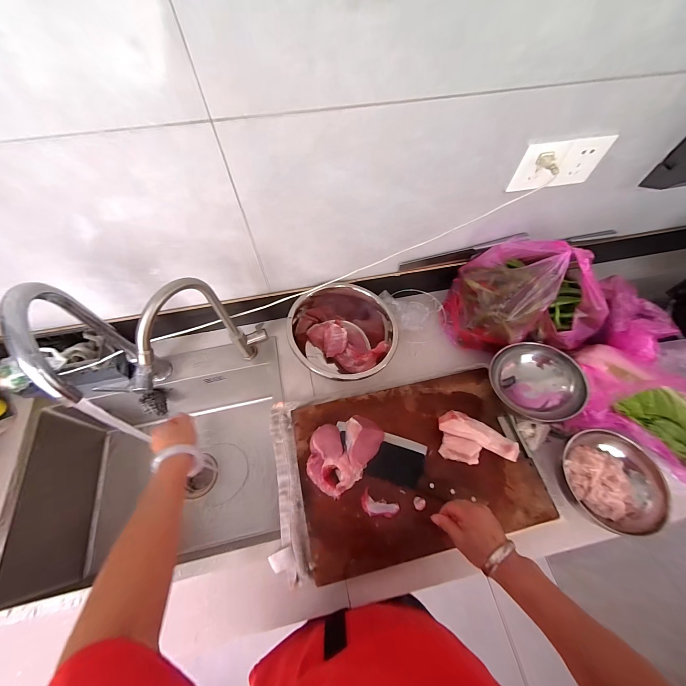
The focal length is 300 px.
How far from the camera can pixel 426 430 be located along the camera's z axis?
1.967 ft

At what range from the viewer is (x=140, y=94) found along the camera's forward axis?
13.65 inches

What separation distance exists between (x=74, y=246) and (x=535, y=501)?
92.0 centimetres

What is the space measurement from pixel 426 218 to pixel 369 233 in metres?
0.117

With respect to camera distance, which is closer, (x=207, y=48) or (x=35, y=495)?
(x=207, y=48)

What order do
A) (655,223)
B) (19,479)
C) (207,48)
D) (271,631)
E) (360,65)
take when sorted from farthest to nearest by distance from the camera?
(655,223) → (19,479) → (271,631) → (360,65) → (207,48)

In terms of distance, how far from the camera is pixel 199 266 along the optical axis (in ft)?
1.916

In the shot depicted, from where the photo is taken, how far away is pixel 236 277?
0.630 metres

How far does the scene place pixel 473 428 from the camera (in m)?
0.571

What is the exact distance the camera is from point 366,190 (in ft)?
1.695

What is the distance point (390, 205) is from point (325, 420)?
442 millimetres

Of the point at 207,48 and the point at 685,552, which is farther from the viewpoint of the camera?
the point at 685,552

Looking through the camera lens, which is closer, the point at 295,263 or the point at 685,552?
the point at 295,263

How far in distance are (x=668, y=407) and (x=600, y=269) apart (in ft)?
1.904

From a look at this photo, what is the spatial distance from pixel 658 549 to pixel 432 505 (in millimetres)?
1172

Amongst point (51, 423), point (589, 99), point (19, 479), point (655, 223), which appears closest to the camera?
point (589, 99)

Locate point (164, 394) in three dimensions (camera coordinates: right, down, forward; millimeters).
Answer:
(-418, 120, 693)

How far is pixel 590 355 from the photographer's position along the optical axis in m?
0.583

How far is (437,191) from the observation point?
0.545m

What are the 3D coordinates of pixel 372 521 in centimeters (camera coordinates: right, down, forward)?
(5.3, 32.0, 53.0)

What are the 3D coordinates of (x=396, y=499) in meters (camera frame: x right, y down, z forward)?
(0.099, 0.288, 0.544)

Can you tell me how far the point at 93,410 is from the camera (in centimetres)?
40.9

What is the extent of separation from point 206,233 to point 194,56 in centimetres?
24.2
